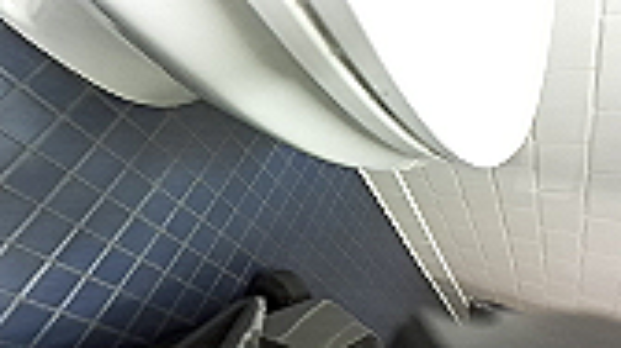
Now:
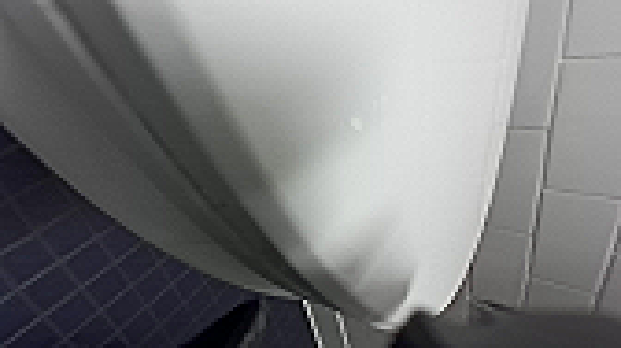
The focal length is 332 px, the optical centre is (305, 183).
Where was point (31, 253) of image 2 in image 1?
[159, 201]
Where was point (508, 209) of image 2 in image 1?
[566, 48]
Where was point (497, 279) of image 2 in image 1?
[560, 122]
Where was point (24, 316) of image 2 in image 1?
[173, 247]
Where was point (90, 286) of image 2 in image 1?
[207, 217]
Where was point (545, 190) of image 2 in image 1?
[606, 17]
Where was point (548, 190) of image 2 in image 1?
[610, 16]
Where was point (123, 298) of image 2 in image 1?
[233, 220]
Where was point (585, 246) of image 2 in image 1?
out of view
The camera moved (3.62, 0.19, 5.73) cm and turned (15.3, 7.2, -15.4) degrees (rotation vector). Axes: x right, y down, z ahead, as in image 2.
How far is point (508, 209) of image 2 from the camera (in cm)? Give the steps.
Match in image 1: (566, 48)
Lens distortion: small
With the camera's turn undone = (566, 48) rotated by (-15.3, -7.2, 15.4) degrees = (507, 208)
Shift in x = 507 - 508 = -1 px, too small to triangulate
Depth by eye ~ 44.6 cm
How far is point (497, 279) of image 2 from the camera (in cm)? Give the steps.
Match in image 1: (560, 122)
Lens distortion: small
With the camera's turn undone = (560, 122) rotated by (-15.3, -7.2, 15.4) degrees = (497, 271)
Shift in y = 271 - 279 = -8 px, too small to triangulate
Depth by eye ~ 51.5 cm
